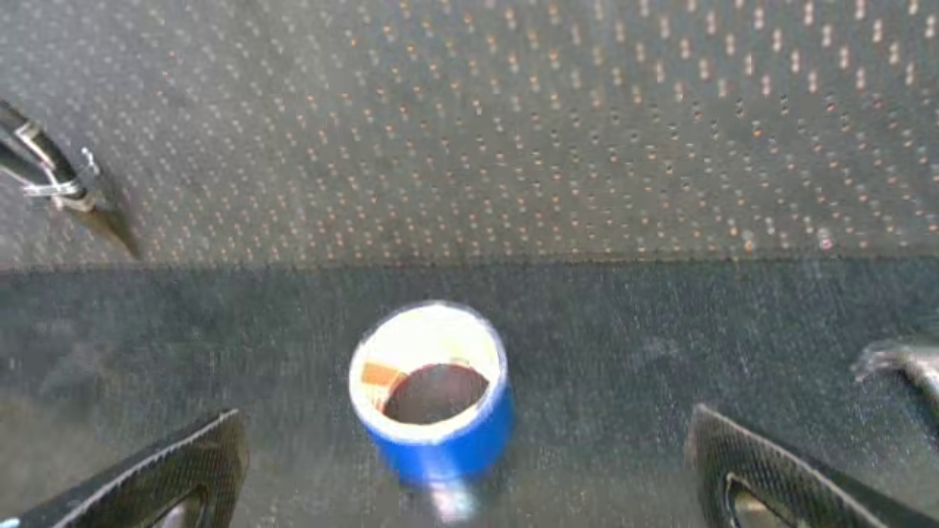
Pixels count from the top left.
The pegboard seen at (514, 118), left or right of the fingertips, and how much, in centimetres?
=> 1.3 cm right
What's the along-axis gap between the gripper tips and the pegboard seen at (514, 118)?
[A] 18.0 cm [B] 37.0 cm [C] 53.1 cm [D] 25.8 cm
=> D
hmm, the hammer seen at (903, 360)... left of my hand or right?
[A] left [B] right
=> B
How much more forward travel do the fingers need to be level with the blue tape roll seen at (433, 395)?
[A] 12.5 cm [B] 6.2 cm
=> A
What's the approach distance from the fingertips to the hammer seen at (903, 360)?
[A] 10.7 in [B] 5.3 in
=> B
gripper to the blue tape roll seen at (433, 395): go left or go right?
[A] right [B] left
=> B
